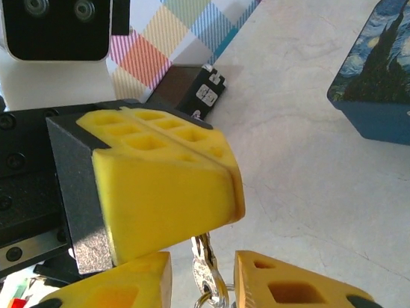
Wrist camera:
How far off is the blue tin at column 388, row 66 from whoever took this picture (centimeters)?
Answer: approx. 25.5 centimetres
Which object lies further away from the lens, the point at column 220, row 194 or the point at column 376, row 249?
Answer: the point at column 376, row 249
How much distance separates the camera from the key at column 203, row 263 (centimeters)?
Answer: approx. 9.3 centimetres
